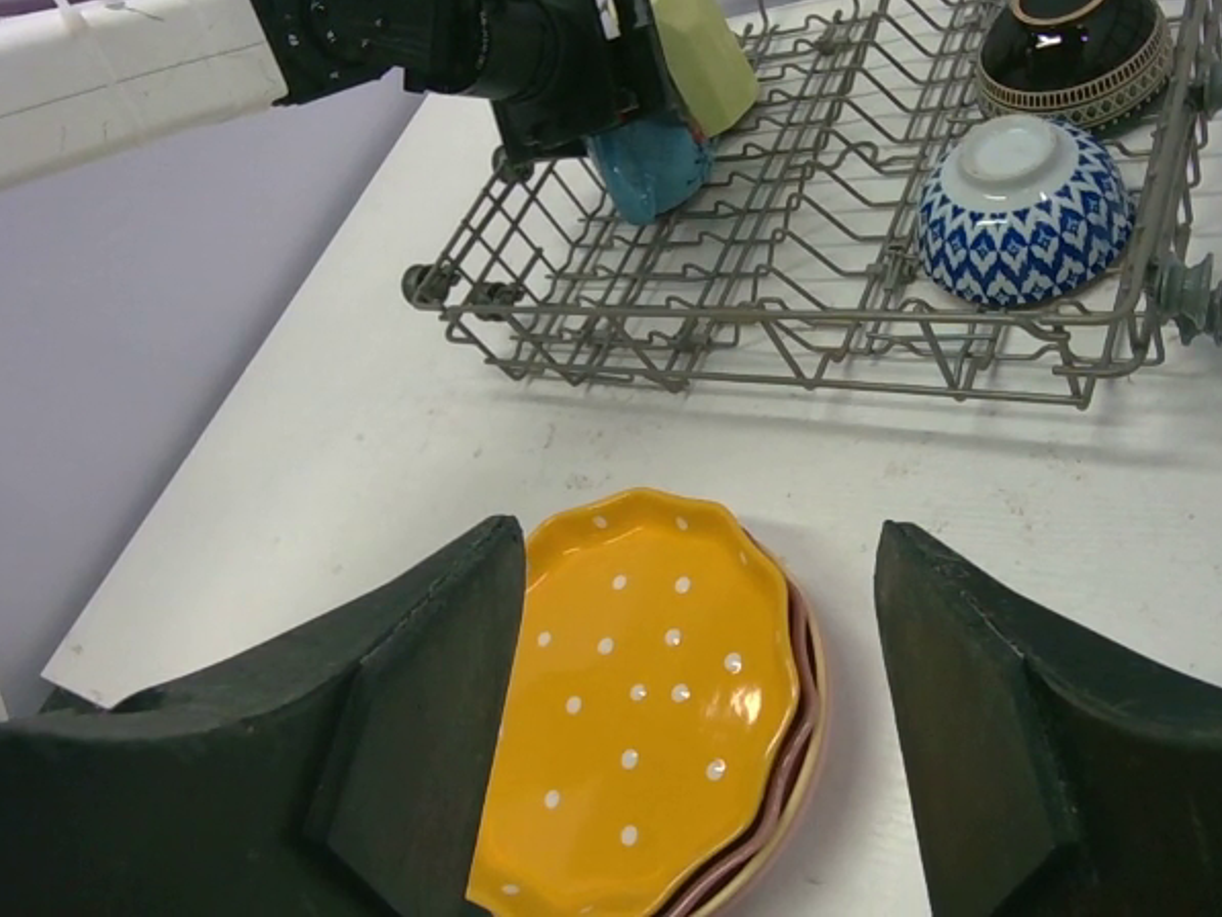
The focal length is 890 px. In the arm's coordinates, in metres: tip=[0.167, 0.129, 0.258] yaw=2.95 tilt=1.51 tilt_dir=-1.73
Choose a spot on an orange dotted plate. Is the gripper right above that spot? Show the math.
Orange dotted plate: at (651, 703)
Spot straight below the gripper: (1005, 832)
Gap right in the picture ≈ -0.133 m
Gap up in the picture ≈ 0.057 m
Picture right, in the arm's axes = (cos(yaw), sin(yaw)) = (cos(2.95), sin(2.95)) = (-0.982, 0.190)
Picture up, in the arm's axes = (-sin(yaw), cos(yaw)) = (-0.190, -0.982)
Move = gap right × picture right + gap up × picture up = -0.133 × (-0.982, 0.190) + 0.057 × (-0.190, -0.982) = (0.120, -0.081) m
Target = tip + move = (0.167, 0.129) + (0.120, -0.081) = (0.287, 0.048) m
Distance to move = √(0.120² + (-0.081)²) = 0.145 m
Lined up (within 0.02 m)? 0.145 ≥ 0.02, so no
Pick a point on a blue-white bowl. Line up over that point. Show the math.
Blue-white bowl: at (1024, 199)
Spot straight below the gripper: (1005, 832)
Gap right in the picture ≈ 0.071 m
Gap up in the picture ≈ 0.278 m
Picture right, in the arm's axes = (cos(yaw), sin(yaw)) = (cos(2.95), sin(2.95)) = (-0.982, 0.190)
Picture up, in the arm's axes = (-sin(yaw), cos(yaw)) = (-0.190, -0.982)
Move = gap right × picture right + gap up × picture up = 0.071 × (-0.982, 0.190) + 0.278 × (-0.190, -0.982) = (-0.123, -0.260) m
Target = tip + move = (0.167, 0.129) + (-0.123, -0.260) = (0.044, -0.131) m
Distance to move = √((-0.123)² + (-0.260)²) = 0.288 m
Lined up already (within 0.02 m)? 0.288 ≥ 0.02, so no
